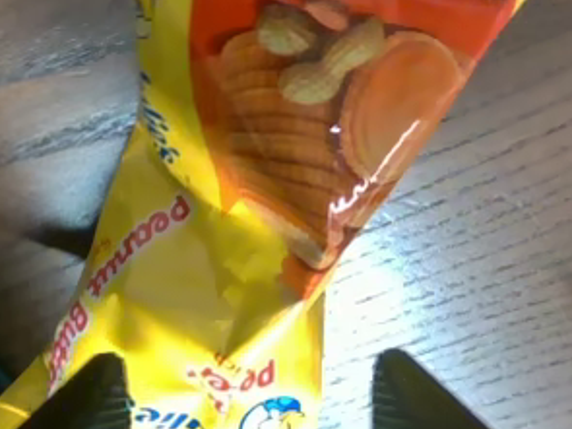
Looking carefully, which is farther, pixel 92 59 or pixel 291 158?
pixel 92 59

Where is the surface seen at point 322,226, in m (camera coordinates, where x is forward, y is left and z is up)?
(0.083, -0.005, -0.001)

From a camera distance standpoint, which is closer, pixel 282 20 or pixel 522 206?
pixel 282 20

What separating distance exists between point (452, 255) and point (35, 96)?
8.8 cm

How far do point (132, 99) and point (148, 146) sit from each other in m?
0.015

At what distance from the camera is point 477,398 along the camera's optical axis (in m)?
0.153

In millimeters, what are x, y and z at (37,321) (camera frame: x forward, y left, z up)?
(139, 55, -24)

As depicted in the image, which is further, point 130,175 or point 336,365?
point 336,365

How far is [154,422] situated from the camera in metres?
0.100

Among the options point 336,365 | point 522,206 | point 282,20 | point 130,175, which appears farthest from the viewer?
point 336,365

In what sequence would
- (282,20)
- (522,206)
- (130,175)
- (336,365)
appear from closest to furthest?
(282,20), (130,175), (522,206), (336,365)

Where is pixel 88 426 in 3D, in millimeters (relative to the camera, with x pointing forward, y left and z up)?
(77, 24, -26)

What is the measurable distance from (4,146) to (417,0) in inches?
3.19

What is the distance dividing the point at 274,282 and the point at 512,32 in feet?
0.200

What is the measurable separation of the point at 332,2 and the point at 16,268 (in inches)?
3.59

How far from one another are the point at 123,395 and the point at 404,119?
57 mm

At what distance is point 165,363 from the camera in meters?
0.095

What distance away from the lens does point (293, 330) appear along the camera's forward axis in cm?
9.9

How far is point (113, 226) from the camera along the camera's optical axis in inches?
3.99

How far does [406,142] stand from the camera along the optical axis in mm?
80

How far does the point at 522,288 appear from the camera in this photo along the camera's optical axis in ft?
0.450

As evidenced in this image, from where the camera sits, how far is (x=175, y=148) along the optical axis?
9.0 cm

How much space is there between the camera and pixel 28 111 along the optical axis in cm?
11.3
